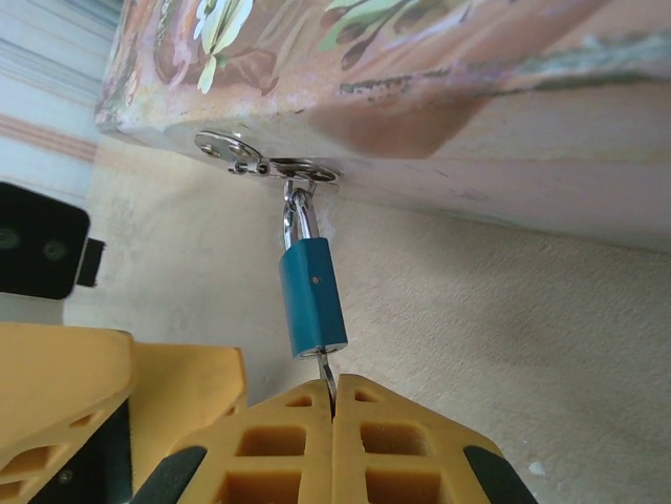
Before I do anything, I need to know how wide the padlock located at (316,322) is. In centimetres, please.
1.3 centimetres
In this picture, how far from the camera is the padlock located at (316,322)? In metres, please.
0.088 metres
